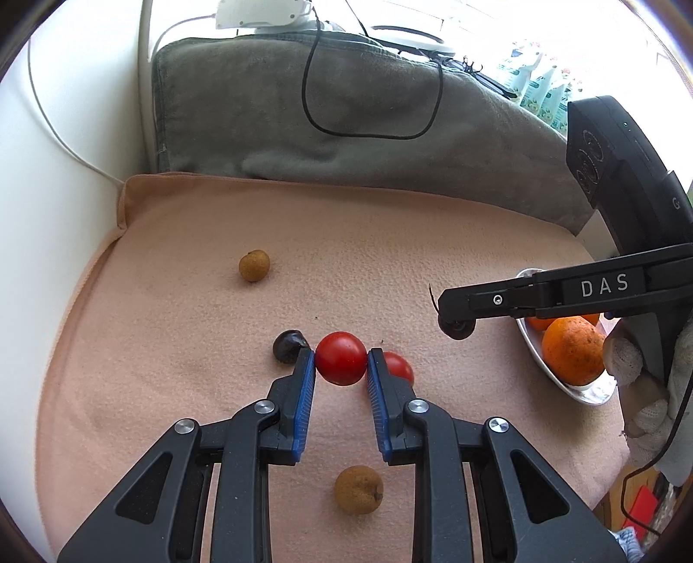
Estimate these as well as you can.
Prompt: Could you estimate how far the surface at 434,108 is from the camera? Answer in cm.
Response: About 24.7 cm

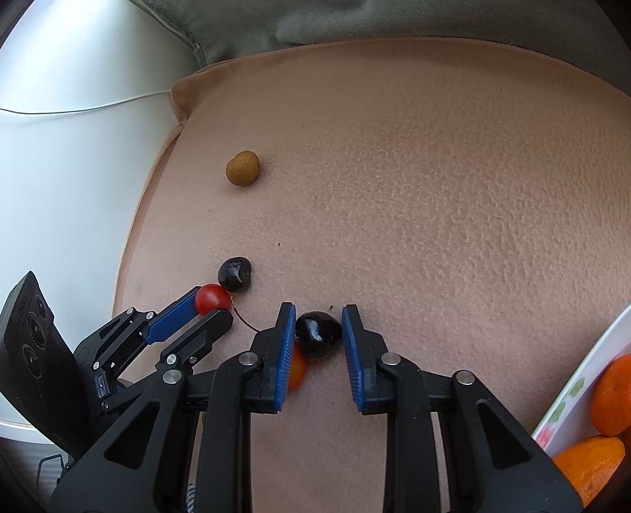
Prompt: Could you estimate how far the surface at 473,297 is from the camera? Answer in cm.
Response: About 10.1 cm

